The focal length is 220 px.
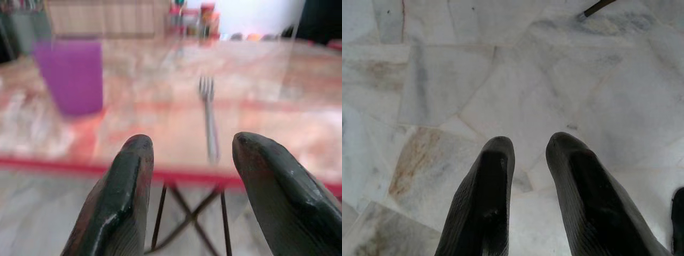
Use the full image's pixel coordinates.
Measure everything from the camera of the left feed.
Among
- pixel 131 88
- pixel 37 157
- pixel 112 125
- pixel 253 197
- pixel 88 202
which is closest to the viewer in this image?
pixel 88 202

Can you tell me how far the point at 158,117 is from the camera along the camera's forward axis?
9.87 inches

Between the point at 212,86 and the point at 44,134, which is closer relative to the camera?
the point at 44,134

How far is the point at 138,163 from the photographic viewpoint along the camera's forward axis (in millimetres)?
69

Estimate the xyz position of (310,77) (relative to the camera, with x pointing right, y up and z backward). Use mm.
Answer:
(262, 89, -395)

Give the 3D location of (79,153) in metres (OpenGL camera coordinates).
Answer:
(-0.081, -0.025, -0.193)

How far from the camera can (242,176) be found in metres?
0.09

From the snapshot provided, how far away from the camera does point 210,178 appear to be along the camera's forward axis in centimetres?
18.0

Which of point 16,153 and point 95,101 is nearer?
point 16,153

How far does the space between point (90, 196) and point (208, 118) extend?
20.1 centimetres

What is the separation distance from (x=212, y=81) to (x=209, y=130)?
0.16 metres

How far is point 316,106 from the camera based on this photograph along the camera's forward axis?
28.0 centimetres

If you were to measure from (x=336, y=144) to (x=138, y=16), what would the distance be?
1.06 metres

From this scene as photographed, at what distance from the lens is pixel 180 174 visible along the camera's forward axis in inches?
7.15

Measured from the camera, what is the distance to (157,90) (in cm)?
32.8

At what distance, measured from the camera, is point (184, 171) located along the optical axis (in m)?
0.18

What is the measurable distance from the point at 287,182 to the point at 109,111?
0.23 metres

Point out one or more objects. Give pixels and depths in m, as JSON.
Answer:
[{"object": "purple cup", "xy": [70, 74], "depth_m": 0.225}, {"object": "silver fork", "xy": [209, 119], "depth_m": 0.247}]
